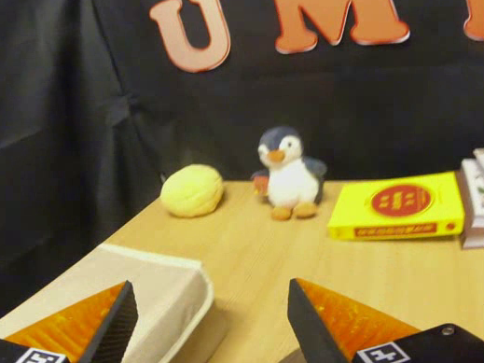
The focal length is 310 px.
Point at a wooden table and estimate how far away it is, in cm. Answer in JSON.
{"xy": [442, 279], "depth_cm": 35.8}
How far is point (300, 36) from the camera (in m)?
0.753
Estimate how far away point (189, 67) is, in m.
1.010
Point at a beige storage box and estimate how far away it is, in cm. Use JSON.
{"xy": [162, 298], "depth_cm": 29.7}
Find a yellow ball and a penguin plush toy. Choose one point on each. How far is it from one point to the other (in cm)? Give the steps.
Yellow ball: at (191, 190), depth ≈ 76.8 cm
Penguin plush toy: at (291, 174), depth ≈ 68.7 cm
Difference across the image ≈ 23.9 cm
Depth difference = 76.8 - 68.7 = 8.1 cm
Distance = √(difference across the image² + depth difference²) = √(23.9² + 8.1²) = 25.2 cm
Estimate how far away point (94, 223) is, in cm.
120.7
